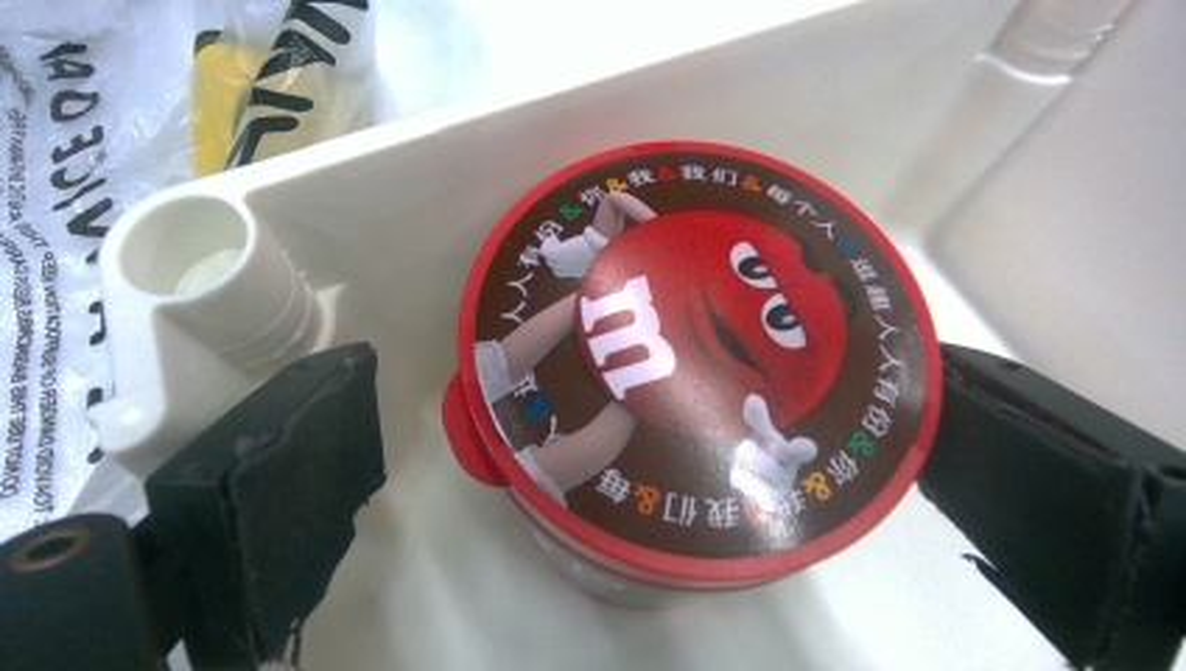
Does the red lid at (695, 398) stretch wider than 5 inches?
No
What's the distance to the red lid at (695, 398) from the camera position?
0.074 meters
